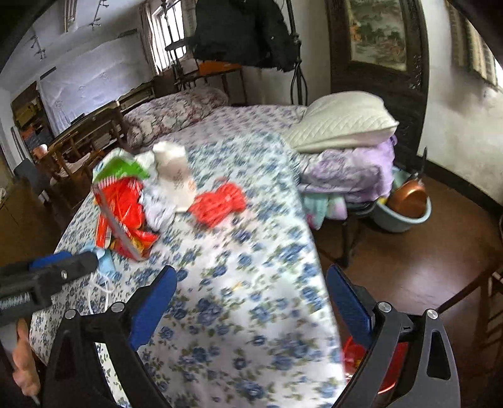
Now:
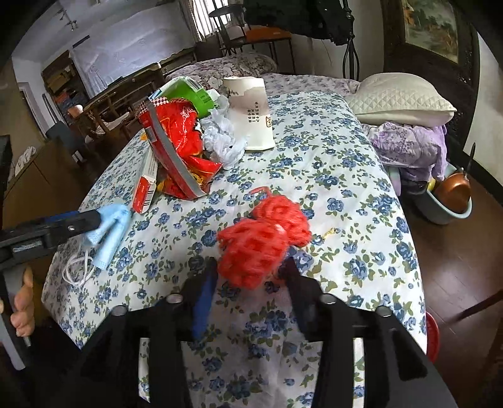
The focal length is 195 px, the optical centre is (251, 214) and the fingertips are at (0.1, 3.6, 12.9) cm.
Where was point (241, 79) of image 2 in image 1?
[164, 152]
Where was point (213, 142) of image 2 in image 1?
[147, 212]
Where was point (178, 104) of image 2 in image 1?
[116, 178]
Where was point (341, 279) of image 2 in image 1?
[246, 323]
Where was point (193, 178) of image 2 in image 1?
[135, 247]
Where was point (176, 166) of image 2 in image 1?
[121, 236]
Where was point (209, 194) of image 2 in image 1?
[149, 256]
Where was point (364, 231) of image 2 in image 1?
[269, 281]
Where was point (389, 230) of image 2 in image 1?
[294, 278]
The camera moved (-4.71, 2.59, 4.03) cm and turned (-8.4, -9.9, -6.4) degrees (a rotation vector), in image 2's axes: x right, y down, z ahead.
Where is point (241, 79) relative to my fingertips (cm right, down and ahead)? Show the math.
Same point in image 1: (164, 152)
Lens distortion: too large to triangulate
Depth by eye ≈ 16.8 cm
Right of the camera ≈ -1.1 cm
Down from the camera ≈ -14.1 cm
Offset = (right, down, depth) - fingertips = (-1.1, -14.1, 16.8) - (0.1, 3.6, 12.9) = (-1.2, -17.7, 3.9) cm
Would closing now pinch that exact spot? no
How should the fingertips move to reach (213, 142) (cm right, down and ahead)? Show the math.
Same point in image 1: (147, 212)
Lens distortion: too large to triangulate
Depth by eye ≈ 18.4 cm
Right of the camera ≈ -3.9 cm
Down from the camera ≈ -7.3 cm
Offset = (right, down, depth) - fingertips = (-3.9, -7.3, 18.4) - (0.1, 3.6, 12.9) = (-4.0, -10.9, 5.5) cm
Would closing now pinch that exact spot? no
